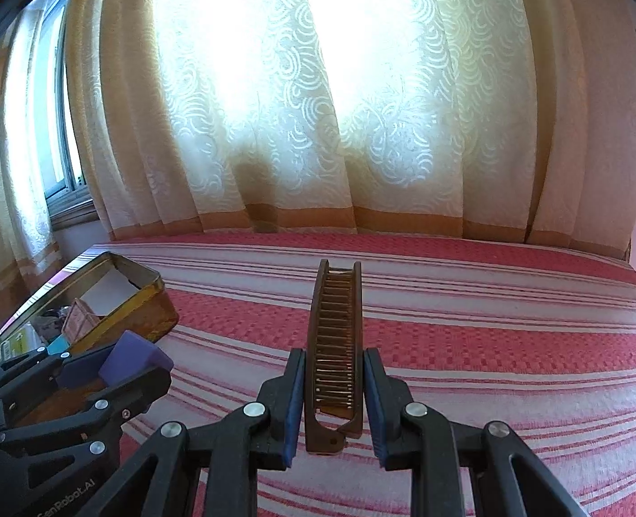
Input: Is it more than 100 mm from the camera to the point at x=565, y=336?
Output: Yes
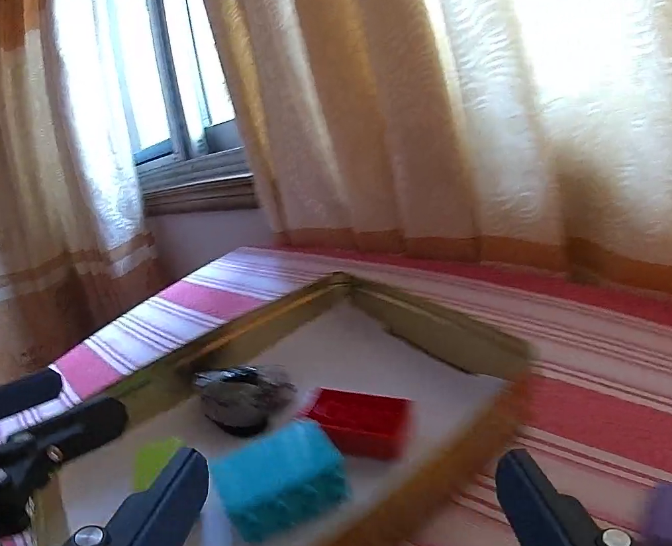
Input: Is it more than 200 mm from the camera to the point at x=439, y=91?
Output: Yes
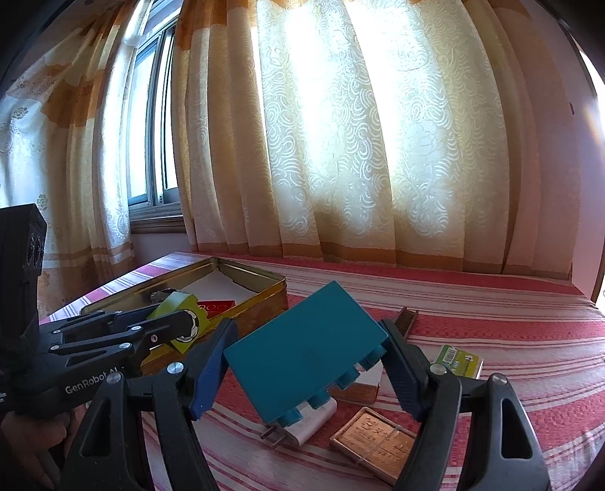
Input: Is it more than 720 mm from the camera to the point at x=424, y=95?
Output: No
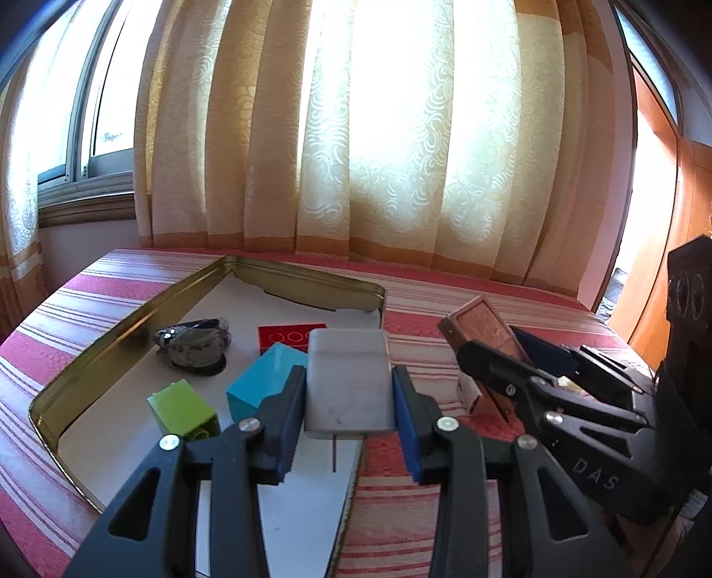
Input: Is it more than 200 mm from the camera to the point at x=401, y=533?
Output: No
